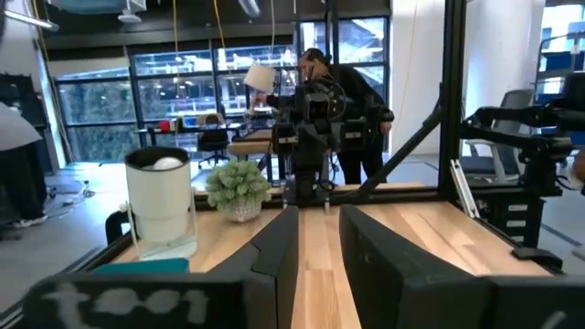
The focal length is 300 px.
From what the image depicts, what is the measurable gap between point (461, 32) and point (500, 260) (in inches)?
20.23

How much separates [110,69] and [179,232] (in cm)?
511.5

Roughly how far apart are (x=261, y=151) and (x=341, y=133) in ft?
5.086

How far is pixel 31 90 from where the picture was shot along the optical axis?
157.45 inches

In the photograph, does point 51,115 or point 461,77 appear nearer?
point 461,77

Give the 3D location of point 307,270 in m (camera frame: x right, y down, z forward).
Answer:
(0.021, 0.167, 0.479)

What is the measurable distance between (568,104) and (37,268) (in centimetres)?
313.8

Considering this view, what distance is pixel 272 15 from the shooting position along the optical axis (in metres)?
4.396

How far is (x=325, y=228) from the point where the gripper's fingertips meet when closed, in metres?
0.539

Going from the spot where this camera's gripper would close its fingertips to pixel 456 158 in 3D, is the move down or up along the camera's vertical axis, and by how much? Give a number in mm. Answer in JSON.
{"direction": "up", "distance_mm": 42}

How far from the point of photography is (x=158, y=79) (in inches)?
181.34

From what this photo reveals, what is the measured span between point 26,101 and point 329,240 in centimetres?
504.2

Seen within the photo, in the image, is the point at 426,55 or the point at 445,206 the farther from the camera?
the point at 426,55

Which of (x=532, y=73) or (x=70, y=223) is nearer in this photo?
(x=70, y=223)

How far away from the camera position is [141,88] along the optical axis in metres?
4.631

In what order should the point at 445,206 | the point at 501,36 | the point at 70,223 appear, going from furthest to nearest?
the point at 501,36 > the point at 70,223 > the point at 445,206

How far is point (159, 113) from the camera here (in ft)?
15.327

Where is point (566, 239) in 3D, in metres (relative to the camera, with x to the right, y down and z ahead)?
(2.224, 0.592, 2.397)

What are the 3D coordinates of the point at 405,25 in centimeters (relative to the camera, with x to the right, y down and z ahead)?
(150.7, -193.5, 399.2)

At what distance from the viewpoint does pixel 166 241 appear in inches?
21.02

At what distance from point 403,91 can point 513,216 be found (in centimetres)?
371.0

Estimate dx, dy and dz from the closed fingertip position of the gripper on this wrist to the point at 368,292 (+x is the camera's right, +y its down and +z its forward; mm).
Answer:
(9, 13, -33)

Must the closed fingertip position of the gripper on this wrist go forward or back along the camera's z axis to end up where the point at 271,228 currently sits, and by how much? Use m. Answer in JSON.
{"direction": "back", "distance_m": 0.024}

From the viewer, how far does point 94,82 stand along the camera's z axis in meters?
4.585

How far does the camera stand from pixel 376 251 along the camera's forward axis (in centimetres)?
7.1

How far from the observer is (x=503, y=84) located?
3.645 metres

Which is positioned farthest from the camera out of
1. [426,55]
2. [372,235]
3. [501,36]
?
[426,55]
